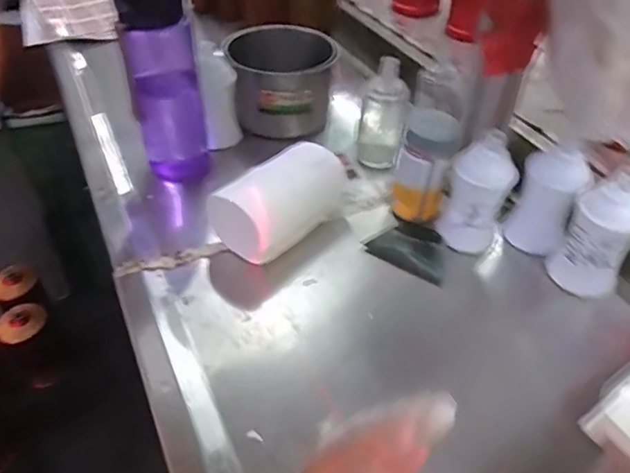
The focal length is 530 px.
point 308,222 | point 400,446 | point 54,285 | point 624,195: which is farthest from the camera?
point 54,285

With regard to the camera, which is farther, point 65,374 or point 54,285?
point 54,285

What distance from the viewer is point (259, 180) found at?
1.662 ft

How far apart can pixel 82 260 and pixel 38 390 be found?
57.4 cm

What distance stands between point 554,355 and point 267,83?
424 millimetres

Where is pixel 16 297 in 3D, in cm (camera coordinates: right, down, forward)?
(-57.6, 11.8, 101.5)

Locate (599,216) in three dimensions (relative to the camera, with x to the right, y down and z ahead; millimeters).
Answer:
(243, -17, 450)

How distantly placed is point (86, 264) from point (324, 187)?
1203 mm

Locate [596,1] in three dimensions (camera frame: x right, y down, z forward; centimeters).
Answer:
(20.5, -17.1, 38.3)

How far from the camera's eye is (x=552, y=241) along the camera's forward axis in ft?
1.682

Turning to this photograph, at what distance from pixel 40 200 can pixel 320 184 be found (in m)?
1.134

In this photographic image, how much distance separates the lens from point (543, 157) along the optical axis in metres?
0.490

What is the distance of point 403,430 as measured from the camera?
0.218 metres

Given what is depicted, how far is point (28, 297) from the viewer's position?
1.014 metres

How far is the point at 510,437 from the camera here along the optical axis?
1.722ft

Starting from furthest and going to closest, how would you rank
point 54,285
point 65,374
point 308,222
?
point 54,285
point 65,374
point 308,222

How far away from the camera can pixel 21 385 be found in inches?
38.52

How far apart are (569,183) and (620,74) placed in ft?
0.376

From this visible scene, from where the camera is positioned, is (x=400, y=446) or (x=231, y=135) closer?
(x=400, y=446)

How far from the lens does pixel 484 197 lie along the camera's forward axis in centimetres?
48.9

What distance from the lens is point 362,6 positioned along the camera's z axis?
895 millimetres

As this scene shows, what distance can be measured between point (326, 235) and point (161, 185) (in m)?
0.197

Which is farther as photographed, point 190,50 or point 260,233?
point 190,50
